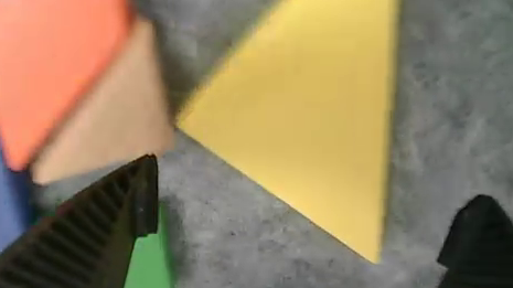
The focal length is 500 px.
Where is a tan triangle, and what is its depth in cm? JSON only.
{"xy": [120, 123], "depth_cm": 12.6}
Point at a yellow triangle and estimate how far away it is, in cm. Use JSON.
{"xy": [295, 108], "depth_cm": 12.3}
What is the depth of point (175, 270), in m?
0.157
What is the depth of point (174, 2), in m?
0.116
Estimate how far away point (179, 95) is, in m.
0.128
